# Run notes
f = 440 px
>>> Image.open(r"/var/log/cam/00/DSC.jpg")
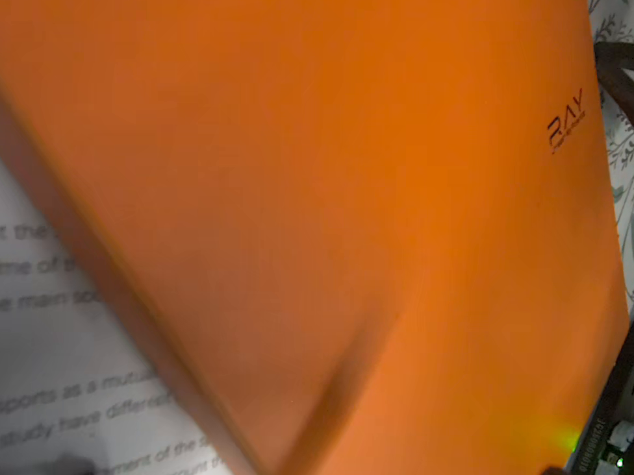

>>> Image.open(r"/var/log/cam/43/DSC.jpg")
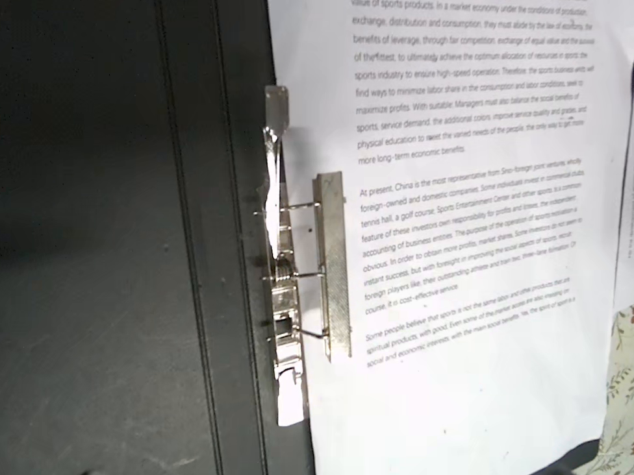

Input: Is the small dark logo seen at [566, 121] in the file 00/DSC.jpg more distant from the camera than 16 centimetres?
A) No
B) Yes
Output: B
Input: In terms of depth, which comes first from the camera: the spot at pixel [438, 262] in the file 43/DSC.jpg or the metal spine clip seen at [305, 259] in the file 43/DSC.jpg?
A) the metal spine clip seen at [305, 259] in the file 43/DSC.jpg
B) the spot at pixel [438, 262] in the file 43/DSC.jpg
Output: A
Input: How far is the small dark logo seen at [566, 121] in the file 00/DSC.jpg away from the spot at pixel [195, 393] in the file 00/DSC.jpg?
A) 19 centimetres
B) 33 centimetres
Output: A
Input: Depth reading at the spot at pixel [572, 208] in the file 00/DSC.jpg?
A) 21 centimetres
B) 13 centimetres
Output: A
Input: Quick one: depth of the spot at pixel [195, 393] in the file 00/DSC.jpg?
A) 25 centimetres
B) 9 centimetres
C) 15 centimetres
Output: B
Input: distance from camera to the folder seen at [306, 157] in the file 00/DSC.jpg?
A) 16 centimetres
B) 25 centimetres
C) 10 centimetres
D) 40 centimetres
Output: C
